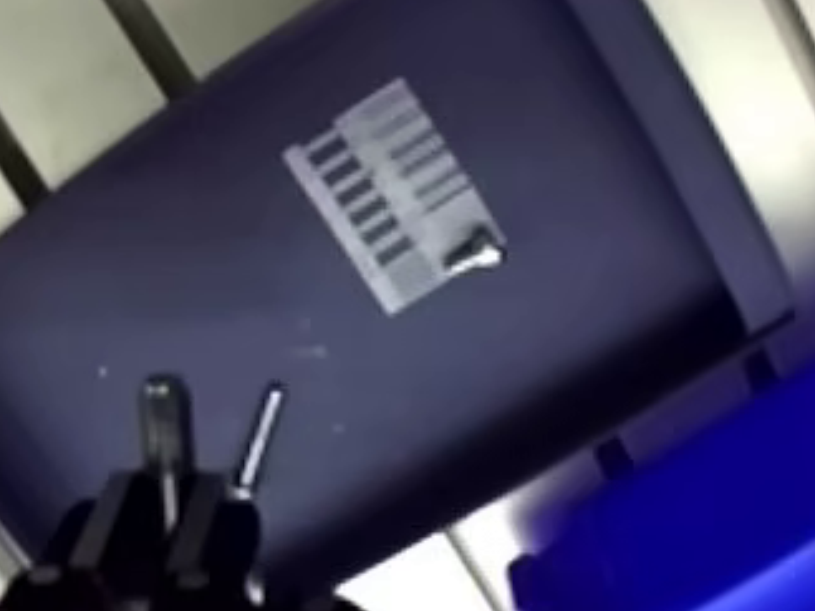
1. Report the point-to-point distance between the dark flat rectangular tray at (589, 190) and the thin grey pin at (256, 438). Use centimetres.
Best guess: 11.0 cm.
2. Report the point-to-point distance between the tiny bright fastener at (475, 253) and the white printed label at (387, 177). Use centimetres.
Best guess: 2.9 cm.
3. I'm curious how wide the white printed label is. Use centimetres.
roughly 3.6 cm
